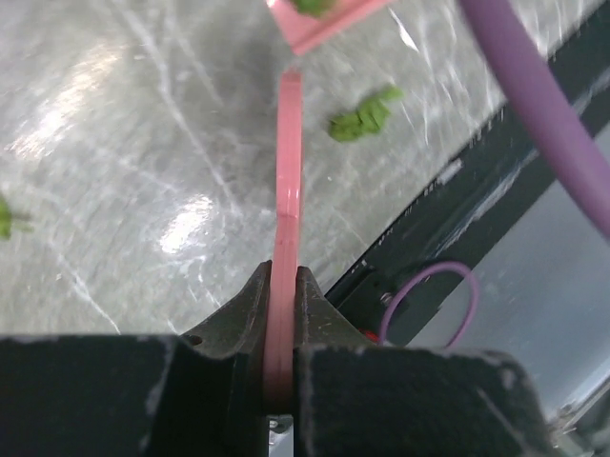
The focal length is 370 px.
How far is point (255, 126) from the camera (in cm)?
28.3
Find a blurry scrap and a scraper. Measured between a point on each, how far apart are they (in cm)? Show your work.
Blurry scrap: at (364, 113), depth ≈ 29.7 cm
Scraper: at (288, 190), depth ≈ 15.0 cm
Offset in the image plane ≈ 9.5 cm
Depth offset = 29.7 − 15.0 = 14.7 cm
Straight-line distance = √(offset in the image plane² + depth offset²) = √(9.5² + 14.7²) = 17.5 cm
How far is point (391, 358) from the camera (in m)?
0.03
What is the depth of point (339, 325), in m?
0.09
